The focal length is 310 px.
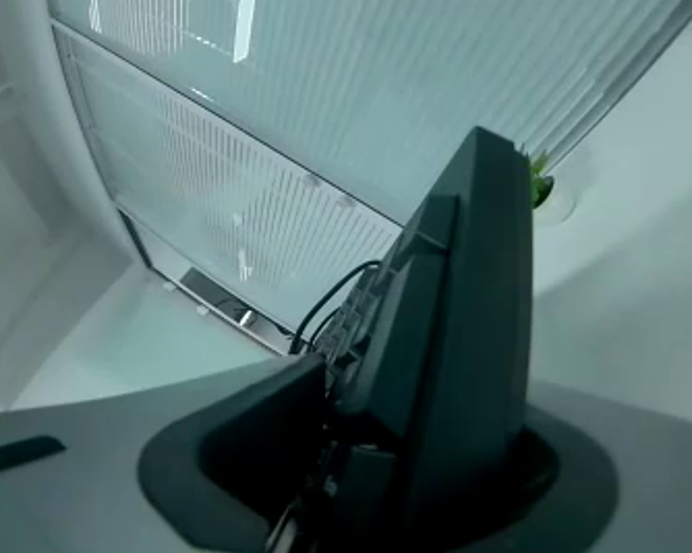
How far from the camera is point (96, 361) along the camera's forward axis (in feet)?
6.78

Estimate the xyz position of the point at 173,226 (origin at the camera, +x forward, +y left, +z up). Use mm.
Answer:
(1419, 845, 216)

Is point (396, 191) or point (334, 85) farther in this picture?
point (396, 191)

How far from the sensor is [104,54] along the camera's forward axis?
706 millimetres

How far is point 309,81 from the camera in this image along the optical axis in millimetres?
537

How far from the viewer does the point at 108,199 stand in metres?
1.56

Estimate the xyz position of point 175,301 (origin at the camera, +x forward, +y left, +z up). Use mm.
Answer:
(2408, 1372, -234)

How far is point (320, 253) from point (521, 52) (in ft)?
2.49

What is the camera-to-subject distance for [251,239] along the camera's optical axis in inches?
43.91

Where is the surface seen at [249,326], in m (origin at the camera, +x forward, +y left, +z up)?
(2.548, 0.782, -0.416)

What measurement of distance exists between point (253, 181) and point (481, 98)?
2.115 feet

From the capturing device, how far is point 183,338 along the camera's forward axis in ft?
7.63

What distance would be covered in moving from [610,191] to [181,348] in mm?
2628

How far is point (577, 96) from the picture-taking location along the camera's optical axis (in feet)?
1.15

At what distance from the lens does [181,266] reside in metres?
2.32

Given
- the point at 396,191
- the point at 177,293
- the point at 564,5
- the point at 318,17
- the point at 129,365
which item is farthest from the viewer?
the point at 177,293

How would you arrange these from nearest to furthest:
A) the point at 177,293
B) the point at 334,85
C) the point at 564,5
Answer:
the point at 564,5 → the point at 334,85 → the point at 177,293

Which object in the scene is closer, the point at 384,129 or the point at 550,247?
the point at 550,247

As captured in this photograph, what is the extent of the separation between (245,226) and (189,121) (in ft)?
1.33

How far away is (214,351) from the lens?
7.743 feet

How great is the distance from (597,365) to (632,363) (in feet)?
0.12

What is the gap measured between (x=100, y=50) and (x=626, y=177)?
1.34 m

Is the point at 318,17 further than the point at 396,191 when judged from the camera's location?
No
